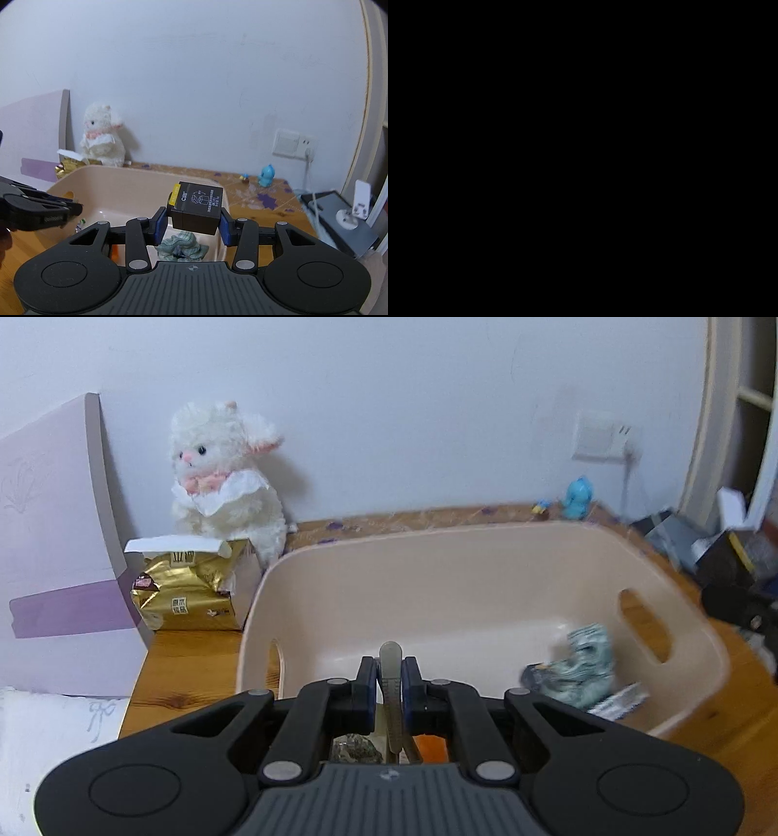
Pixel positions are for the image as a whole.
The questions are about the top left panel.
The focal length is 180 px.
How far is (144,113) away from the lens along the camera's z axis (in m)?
0.568

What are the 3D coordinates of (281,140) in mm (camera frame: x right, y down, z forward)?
(296, -96, 551)

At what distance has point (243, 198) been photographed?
482 millimetres

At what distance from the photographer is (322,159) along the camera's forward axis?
55.9 centimetres

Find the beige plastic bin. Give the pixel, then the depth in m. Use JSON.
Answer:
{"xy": [116, 184], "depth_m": 0.342}

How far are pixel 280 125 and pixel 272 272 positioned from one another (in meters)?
0.576

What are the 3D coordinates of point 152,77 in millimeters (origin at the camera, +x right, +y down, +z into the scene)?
(-131, -295, 514)

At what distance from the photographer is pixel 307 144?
21.30 inches

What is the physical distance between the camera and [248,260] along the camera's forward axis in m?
0.060

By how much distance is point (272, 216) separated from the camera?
0.412 metres

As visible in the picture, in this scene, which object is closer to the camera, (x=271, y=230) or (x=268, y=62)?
(x=271, y=230)

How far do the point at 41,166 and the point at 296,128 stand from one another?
3.373 ft

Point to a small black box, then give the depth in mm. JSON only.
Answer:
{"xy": [197, 208], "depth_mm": 127}

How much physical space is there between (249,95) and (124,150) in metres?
0.452

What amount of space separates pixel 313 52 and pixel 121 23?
65.6cm

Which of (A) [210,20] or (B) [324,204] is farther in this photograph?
(B) [324,204]

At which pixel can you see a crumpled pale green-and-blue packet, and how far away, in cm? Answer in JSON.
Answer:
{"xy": [183, 245], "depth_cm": 24.7}

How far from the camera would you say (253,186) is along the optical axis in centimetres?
54.1

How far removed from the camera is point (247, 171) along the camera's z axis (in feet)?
2.018

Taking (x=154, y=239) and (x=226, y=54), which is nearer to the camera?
(x=154, y=239)
